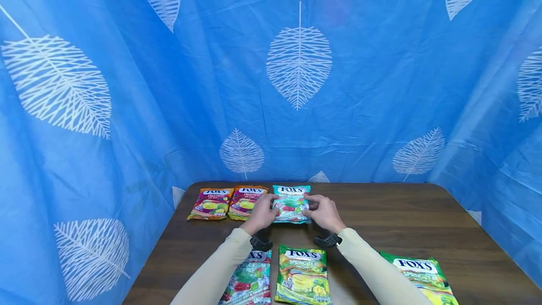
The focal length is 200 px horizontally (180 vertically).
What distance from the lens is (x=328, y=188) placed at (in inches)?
30.95

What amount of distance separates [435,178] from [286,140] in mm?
593

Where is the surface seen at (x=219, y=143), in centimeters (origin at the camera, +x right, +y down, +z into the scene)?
(-17.4, -3.4, 69.6)

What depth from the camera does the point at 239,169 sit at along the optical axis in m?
0.773

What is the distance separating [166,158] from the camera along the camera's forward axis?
683 millimetres

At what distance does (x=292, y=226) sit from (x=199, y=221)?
0.309m

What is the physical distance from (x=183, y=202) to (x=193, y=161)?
17.2cm

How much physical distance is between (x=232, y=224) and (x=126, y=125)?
1.474 feet

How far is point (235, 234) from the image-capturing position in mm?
492

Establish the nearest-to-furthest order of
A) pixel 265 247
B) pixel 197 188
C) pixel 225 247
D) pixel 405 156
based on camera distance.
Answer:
pixel 225 247 < pixel 265 247 < pixel 405 156 < pixel 197 188

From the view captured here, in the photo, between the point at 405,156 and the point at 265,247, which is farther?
the point at 405,156

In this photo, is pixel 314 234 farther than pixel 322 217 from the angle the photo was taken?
Yes

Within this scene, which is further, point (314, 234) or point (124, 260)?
point (314, 234)

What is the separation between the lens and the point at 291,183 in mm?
837

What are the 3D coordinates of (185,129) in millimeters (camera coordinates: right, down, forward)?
(-282, -87, 665)

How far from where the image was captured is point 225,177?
826 mm

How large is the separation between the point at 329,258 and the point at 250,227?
24.1 centimetres

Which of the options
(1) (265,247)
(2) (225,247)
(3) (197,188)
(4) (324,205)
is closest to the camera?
(2) (225,247)

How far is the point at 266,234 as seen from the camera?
621mm

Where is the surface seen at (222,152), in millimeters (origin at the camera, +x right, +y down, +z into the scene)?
(-169, 0, 719)

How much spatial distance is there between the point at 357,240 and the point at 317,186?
34.9cm

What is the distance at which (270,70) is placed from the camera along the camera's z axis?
0.522 meters

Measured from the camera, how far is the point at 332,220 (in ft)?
1.677
